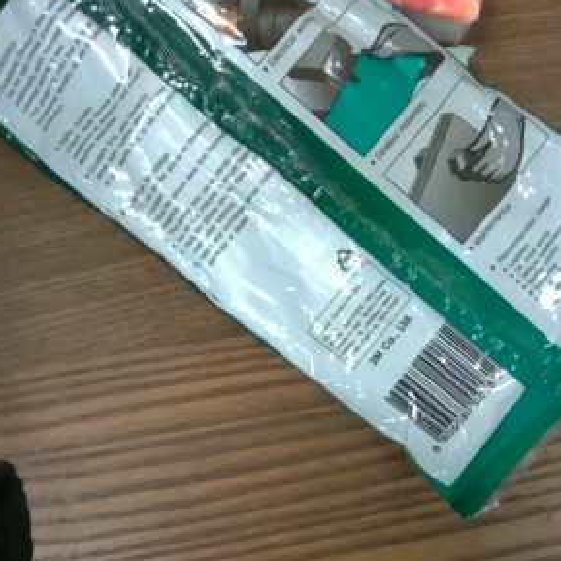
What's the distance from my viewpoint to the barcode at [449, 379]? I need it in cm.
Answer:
23.1
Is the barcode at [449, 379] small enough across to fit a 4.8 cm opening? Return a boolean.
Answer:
True
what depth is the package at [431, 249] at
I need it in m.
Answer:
0.225
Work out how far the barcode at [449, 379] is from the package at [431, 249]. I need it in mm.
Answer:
48
